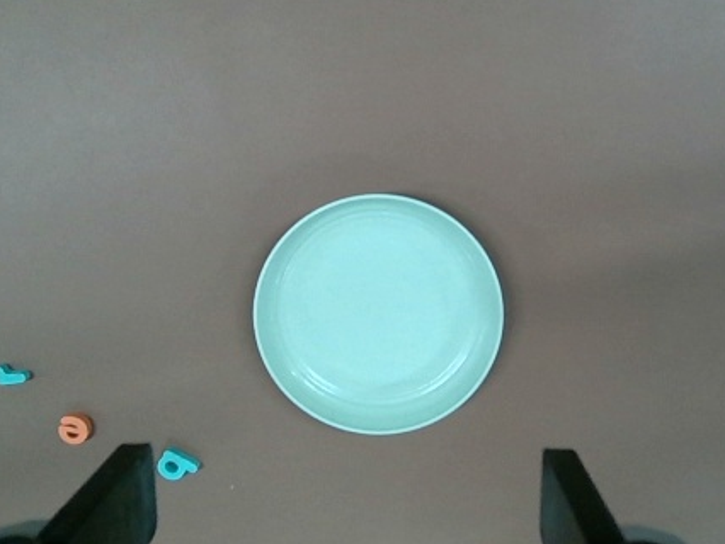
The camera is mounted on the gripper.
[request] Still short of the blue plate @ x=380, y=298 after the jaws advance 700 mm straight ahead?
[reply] No.
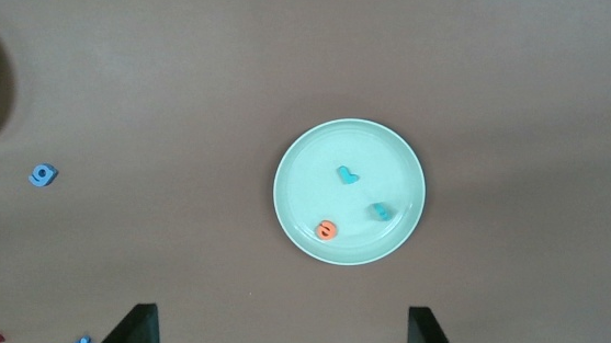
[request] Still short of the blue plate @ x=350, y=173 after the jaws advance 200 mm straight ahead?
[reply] Yes.
